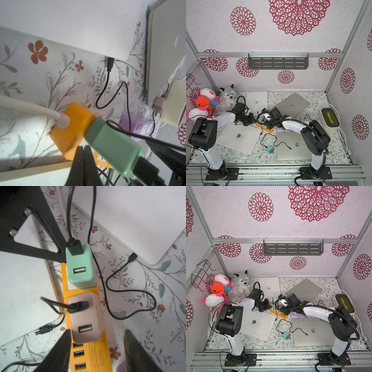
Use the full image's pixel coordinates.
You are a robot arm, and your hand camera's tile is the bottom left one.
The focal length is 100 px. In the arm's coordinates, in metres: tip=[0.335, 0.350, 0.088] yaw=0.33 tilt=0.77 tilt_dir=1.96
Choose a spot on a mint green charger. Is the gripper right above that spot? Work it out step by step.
Mint green charger: pixel (80, 266)
Going straight down, the gripper lands at: (98, 336)
Error right in the image ≈ -0.017 m
Error up in the image ≈ 0.060 m
Image right, in the arm's axes = (cos(yaw), sin(yaw)) = (cos(0.33), sin(0.33)) = (0.946, 0.324)
Image up, in the arm's axes = (-sin(yaw), cos(yaw)) = (-0.324, 0.946)
Move = error right × image right + error up × image up = -0.017 × (0.946, 0.324) + 0.060 × (-0.324, 0.946) = (-0.036, 0.051) m
Target = tip + move = (0.335, 0.350) + (-0.036, 0.051) = (0.299, 0.401) m
Length of the move = √((-0.036)² + 0.051²) = 0.062 m
Lined up (within 0.02 m)? 0.062 ≥ 0.02, so no
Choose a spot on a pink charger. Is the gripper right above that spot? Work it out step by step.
Pink charger: pixel (85, 319)
Going straight down, the gripper lands at: (98, 336)
Error right in the image ≈ -0.011 m
Error up in the image ≈ 0.014 m
Image right, in the arm's axes = (cos(yaw), sin(yaw)) = (cos(0.33), sin(0.33)) = (0.946, 0.324)
Image up, in the arm's axes = (-sin(yaw), cos(yaw)) = (-0.324, 0.946)
Move = error right × image right + error up × image up = -0.011 × (0.946, 0.324) + 0.014 × (-0.324, 0.946) = (-0.015, 0.010) m
Target = tip + move = (0.335, 0.350) + (-0.015, 0.010) = (0.320, 0.360) m
Length of the move = √((-0.015)² + 0.010²) = 0.018 m
Lined up (within 0.02 m)? 0.018 < 0.02, so yes
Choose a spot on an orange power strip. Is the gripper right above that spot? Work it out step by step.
Orange power strip: pixel (91, 356)
Going straight down, the gripper lands at: (98, 336)
Error right in the image ≈ -0.009 m
Error up in the image ≈ -0.029 m
Image right, in the arm's axes = (cos(yaw), sin(yaw)) = (cos(0.33), sin(0.33)) = (0.946, 0.324)
Image up, in the arm's axes = (-sin(yaw), cos(yaw)) = (-0.324, 0.946)
Move = error right × image right + error up × image up = -0.009 × (0.946, 0.324) + (-0.029) × (-0.324, 0.946) = (0.001, -0.030) m
Target = tip + move = (0.335, 0.350) + (0.001, -0.030) = (0.336, 0.320) m
Length of the move = √(0.001² + (-0.030)²) = 0.030 m
Lined up (within 0.02 m)? 0.030 ≥ 0.02, so no
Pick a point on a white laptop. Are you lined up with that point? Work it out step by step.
White laptop: pixel (143, 218)
Going straight down, the gripper lands at: (98, 336)
Error right in the image ≈ 0.076 m
Error up in the image ≈ 0.170 m
Image right, in the arm's axes = (cos(yaw), sin(yaw)) = (cos(0.33), sin(0.33)) = (0.946, 0.324)
Image up, in the arm's axes = (-sin(yaw), cos(yaw)) = (-0.324, 0.946)
Move = error right × image right + error up × image up = 0.076 × (0.946, 0.324) + 0.170 × (-0.324, 0.946) = (0.017, 0.185) m
Target = tip + move = (0.335, 0.350) + (0.017, 0.185) = (0.352, 0.535) m
Length of the move = √(0.017² + 0.185²) = 0.186 m
Lined up (within 0.02 m)? 0.186 ≥ 0.02, so no
